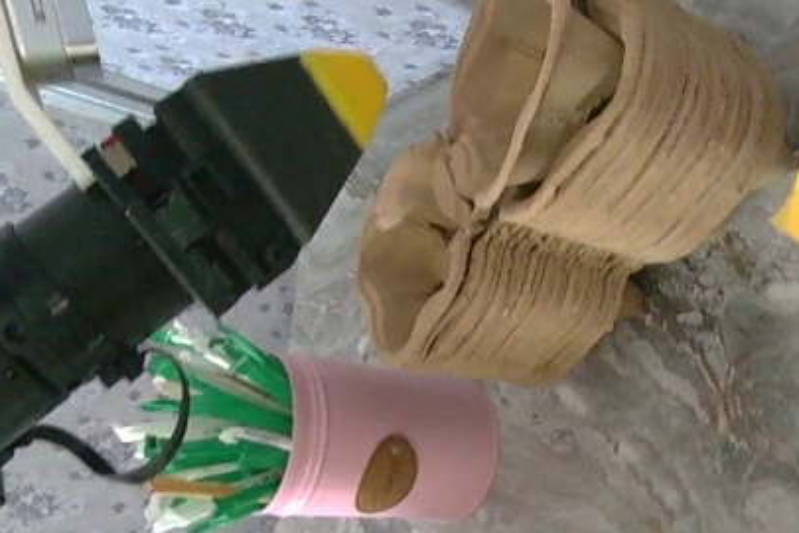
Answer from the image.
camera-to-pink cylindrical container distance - 19 inches.
